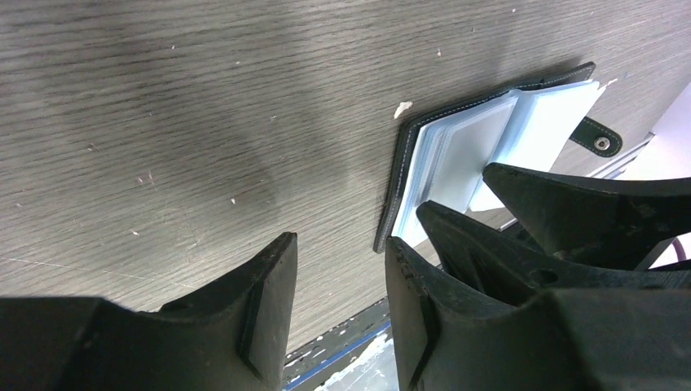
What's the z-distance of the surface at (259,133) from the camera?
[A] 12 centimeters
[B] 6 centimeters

[A]

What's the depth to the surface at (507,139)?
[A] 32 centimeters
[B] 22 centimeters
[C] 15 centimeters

[B]

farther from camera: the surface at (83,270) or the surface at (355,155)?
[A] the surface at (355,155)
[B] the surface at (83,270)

[A]

